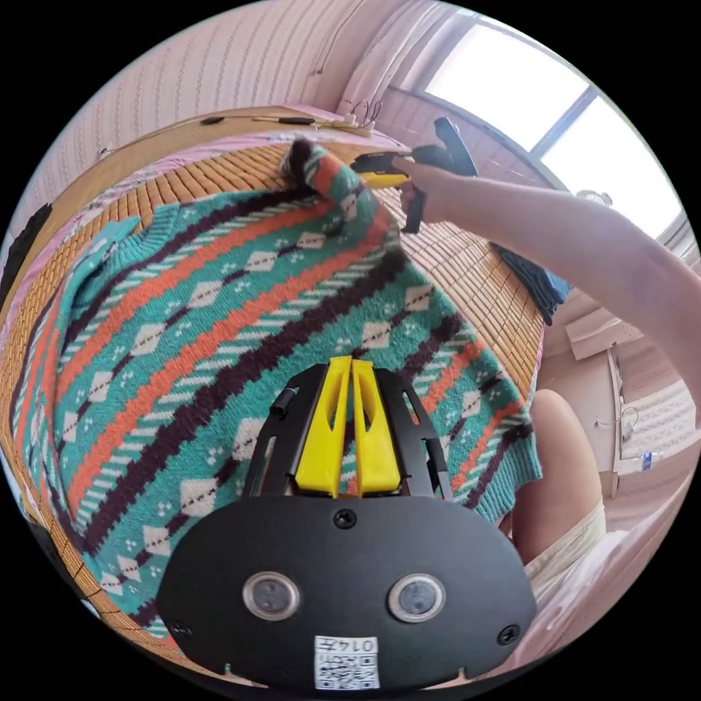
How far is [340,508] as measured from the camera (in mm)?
48

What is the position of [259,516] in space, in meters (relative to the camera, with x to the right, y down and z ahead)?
(-0.026, 0.044, 0.044)

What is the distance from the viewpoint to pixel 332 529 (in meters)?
0.04

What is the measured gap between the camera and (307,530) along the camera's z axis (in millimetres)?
42

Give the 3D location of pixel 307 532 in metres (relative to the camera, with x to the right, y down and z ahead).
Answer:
(-0.012, 0.046, 0.041)

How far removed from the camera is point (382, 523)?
44 millimetres

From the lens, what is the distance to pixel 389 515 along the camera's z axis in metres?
0.05

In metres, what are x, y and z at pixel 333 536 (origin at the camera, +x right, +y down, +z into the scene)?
(-0.005, 0.046, 0.041)

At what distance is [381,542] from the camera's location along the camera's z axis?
40mm

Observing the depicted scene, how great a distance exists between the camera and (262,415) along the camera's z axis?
14.2 cm

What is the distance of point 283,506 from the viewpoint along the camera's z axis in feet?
0.15

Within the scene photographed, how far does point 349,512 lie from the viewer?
0.05 m
